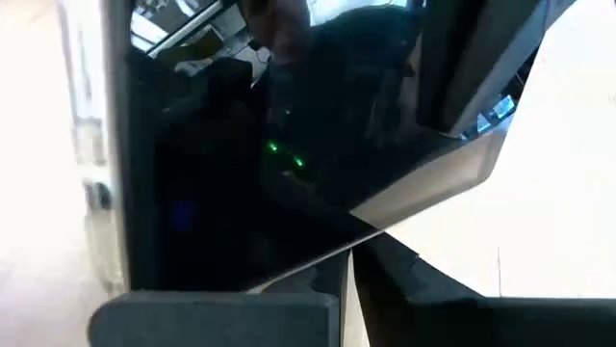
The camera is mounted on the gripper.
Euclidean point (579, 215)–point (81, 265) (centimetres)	32
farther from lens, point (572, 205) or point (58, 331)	point (572, 205)
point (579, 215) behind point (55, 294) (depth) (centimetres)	15
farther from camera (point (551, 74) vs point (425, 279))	point (551, 74)
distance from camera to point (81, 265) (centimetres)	10
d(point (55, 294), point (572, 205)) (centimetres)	32
